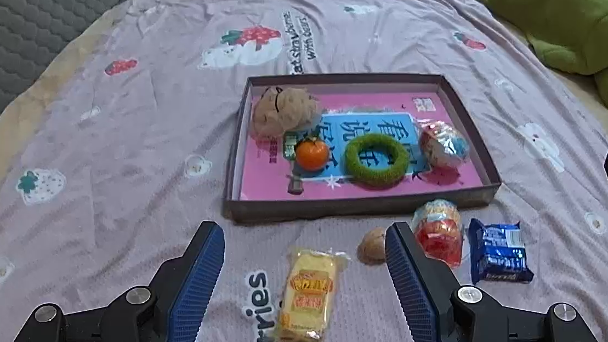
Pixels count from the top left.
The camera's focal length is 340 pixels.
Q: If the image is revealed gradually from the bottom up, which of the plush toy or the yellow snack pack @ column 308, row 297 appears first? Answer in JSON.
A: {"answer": "the yellow snack pack"}
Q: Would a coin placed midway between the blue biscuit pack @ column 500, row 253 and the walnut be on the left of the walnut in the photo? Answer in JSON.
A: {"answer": "no"}
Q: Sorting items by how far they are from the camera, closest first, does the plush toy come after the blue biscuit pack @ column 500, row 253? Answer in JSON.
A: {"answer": "yes"}
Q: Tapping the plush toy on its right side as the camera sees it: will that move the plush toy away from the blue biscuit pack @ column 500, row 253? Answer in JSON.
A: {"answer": "yes"}
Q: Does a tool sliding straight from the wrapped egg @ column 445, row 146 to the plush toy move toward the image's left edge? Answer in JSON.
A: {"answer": "yes"}
